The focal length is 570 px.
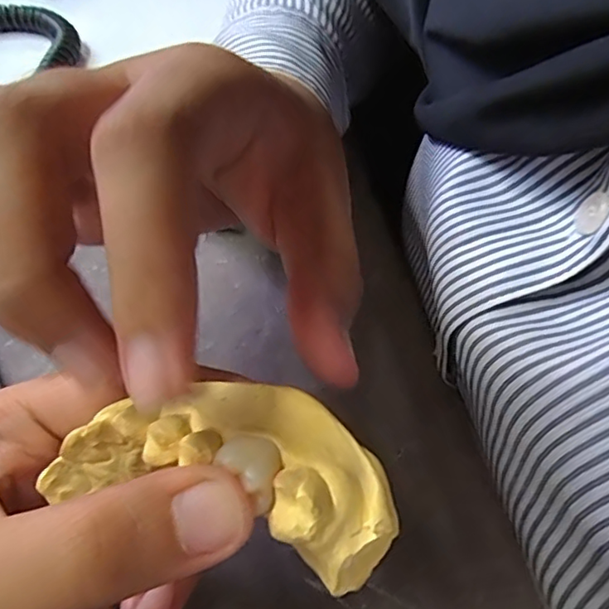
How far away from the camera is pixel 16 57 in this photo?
390 mm

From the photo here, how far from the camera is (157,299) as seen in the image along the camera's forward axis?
0.09 m

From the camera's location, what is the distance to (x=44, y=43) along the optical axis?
381mm

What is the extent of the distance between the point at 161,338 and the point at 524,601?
5.28 inches

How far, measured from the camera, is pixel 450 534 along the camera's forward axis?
17.2cm

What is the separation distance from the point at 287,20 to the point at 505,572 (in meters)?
0.20

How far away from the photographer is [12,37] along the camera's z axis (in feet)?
1.24

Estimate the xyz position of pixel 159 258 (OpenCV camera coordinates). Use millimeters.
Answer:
(-23, -7, 87)

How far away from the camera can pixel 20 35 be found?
0.38 meters

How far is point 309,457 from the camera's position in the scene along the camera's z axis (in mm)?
103

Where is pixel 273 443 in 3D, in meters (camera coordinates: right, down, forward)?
(-0.006, 0.025, 0.103)

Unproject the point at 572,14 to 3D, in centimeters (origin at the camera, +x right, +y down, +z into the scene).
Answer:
(6.5, -7.1, 14.4)

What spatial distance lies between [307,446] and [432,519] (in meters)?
0.09

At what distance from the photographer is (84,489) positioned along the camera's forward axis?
12.1 centimetres

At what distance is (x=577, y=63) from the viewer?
0.14 metres
